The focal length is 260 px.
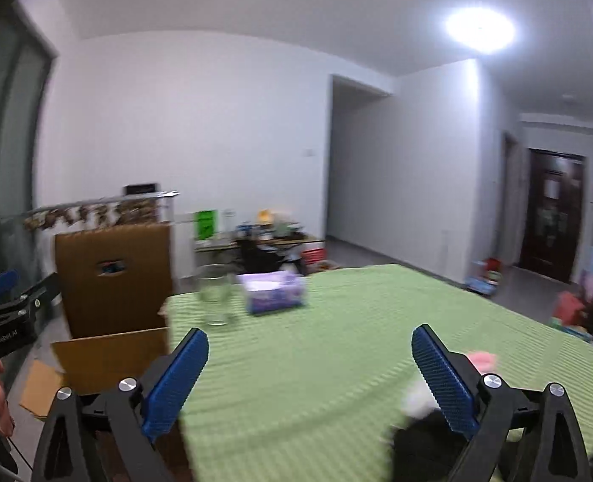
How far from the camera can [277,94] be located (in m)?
2.527

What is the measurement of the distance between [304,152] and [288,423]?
2.850 m

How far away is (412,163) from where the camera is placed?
300.7 cm

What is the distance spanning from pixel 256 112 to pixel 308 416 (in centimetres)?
274.6

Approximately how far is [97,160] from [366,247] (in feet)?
12.131

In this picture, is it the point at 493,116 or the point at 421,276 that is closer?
the point at 421,276

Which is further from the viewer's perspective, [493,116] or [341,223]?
[341,223]

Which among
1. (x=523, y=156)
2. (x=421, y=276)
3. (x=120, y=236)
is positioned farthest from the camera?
(x=523, y=156)

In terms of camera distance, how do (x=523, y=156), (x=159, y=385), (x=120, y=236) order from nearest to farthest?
(x=159, y=385)
(x=120, y=236)
(x=523, y=156)

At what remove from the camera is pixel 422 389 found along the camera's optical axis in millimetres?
245

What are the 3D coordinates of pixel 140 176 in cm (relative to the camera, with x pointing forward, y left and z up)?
(209.4, 147.3, 62.0)

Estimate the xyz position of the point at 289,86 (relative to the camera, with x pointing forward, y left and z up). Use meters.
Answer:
(2.563, 0.097, 1.738)

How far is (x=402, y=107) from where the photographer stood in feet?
9.920

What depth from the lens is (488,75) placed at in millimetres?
2120

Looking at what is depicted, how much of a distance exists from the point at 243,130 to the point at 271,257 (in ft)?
4.775

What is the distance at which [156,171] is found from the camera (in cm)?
216.2

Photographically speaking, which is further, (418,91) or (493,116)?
(418,91)

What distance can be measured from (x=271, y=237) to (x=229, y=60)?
6.393 feet

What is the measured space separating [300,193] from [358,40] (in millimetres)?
1979

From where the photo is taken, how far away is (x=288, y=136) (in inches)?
106.56

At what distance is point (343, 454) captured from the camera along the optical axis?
216 mm

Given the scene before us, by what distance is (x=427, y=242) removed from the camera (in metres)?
2.899

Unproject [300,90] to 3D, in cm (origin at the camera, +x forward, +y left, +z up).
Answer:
(263.3, -2.8, 171.7)
